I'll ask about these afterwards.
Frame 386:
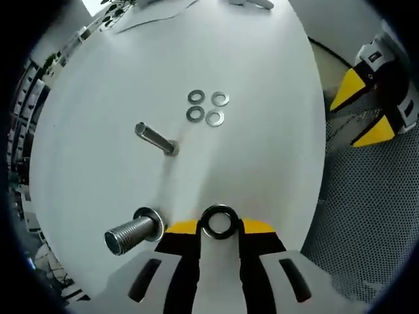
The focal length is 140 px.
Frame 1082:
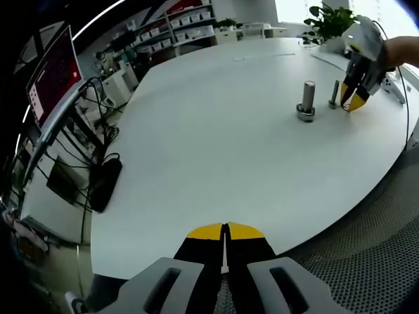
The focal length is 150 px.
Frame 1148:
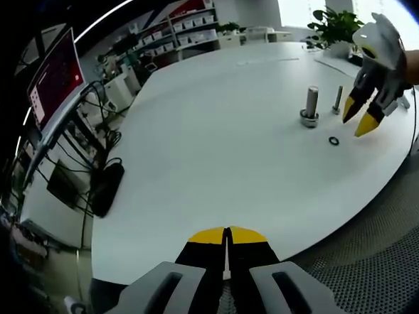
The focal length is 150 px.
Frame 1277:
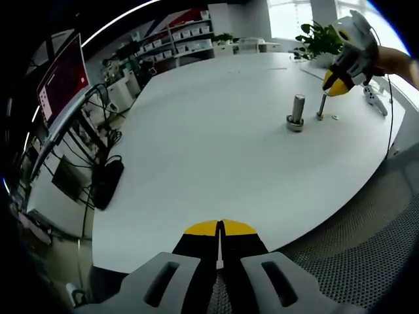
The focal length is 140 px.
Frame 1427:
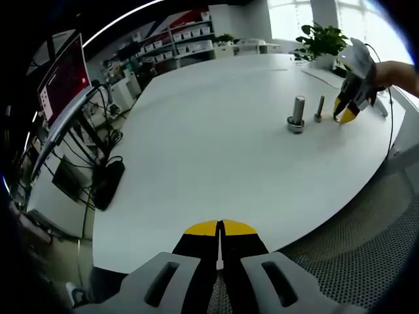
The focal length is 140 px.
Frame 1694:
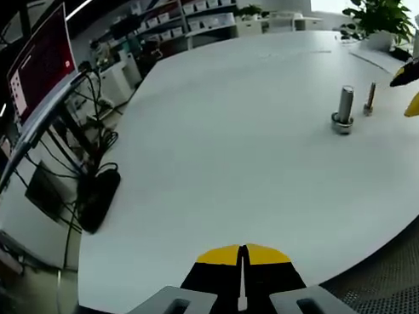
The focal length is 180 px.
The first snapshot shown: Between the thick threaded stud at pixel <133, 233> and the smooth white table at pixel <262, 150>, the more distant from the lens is the smooth white table.
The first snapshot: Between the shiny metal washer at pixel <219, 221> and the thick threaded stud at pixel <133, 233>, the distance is 3.1 inches.
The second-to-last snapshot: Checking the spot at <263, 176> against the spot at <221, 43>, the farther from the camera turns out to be the spot at <221, 43>.
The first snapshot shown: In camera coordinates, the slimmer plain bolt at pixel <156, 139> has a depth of 3.7 inches.
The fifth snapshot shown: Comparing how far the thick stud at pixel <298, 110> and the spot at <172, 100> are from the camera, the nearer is the thick stud at pixel <298, 110>.
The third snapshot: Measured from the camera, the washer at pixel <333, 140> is 7.1 inches away.
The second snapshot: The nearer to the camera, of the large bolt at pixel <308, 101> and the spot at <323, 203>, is the spot at <323, 203>.
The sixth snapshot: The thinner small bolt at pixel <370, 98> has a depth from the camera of 7.7 inches.
